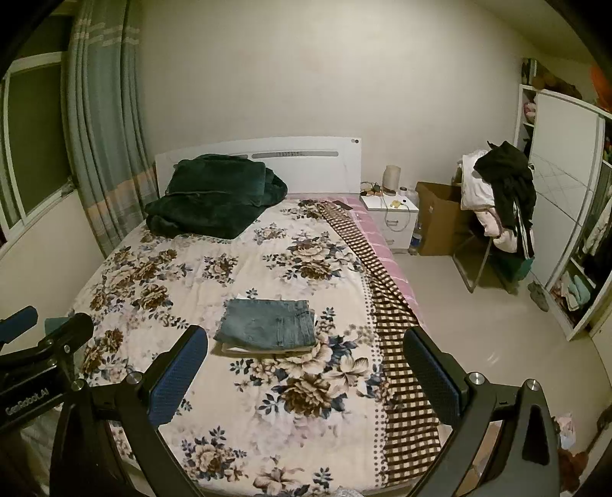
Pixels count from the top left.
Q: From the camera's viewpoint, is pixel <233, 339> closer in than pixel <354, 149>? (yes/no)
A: yes
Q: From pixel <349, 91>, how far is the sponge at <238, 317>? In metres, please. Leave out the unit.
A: no sponge in view
